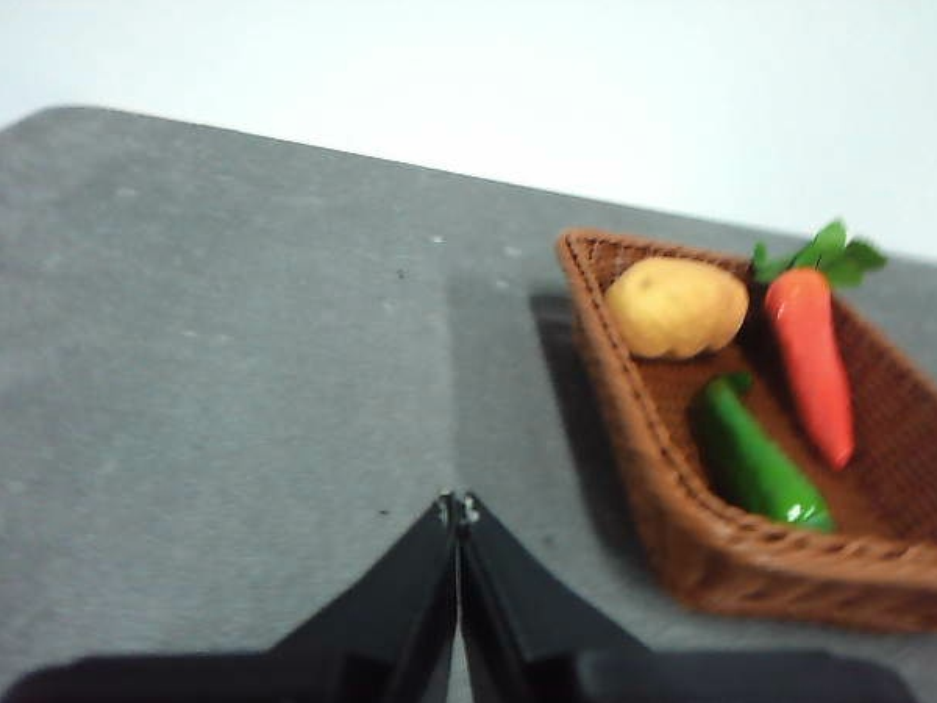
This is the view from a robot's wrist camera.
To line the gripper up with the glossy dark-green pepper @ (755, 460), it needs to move 5.2 inches right.
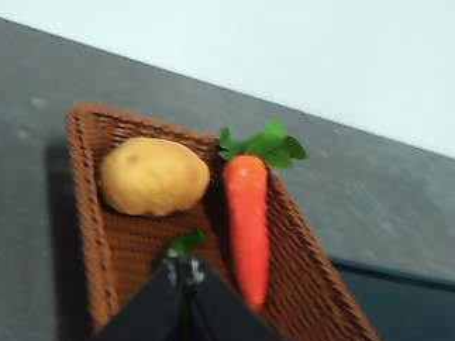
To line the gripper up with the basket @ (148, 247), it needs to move 1.1 inches left.
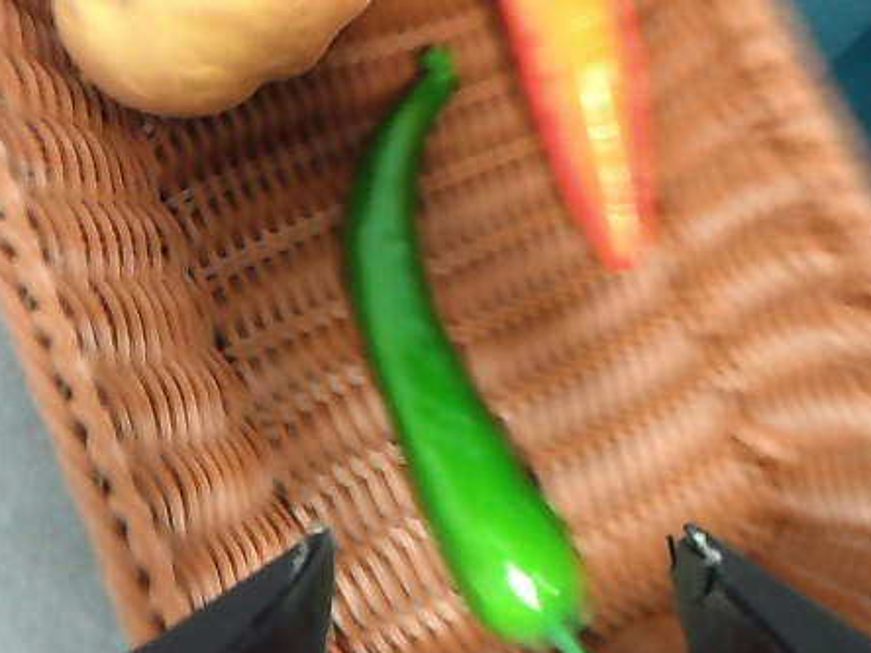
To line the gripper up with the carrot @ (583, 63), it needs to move 0.7 inches right.
